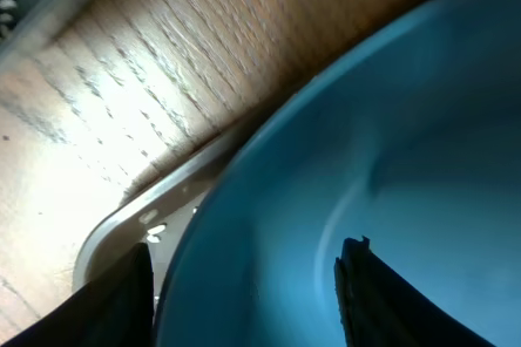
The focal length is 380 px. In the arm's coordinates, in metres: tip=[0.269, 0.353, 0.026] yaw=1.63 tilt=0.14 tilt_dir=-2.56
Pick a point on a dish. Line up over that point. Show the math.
Dish: at (430, 136)
Spot straight below the gripper: (245, 206)
Offset right in the picture ≈ 0.054 m
Offset up in the picture ≈ 0.028 m
Picture right, in the arm's axes = (cos(yaw), sin(yaw)) = (cos(1.63), sin(1.63)) = (-0.059, 0.998)
Picture up, in the arm's axes = (-sin(yaw), cos(yaw)) = (-0.998, -0.059)
Move = offset right × picture right + offset up × picture up = 0.054 × (-0.059, 0.998) + 0.028 × (-0.998, -0.059) = (-0.031, 0.052) m
New position = tip + move = (0.269, 0.353) + (-0.031, 0.052) = (0.238, 0.405) m
Length of the move = √((-0.031)² + 0.052²) = 0.061 m
Lined up to begin with (within 0.02 m)? 0.061 ≥ 0.02, so no
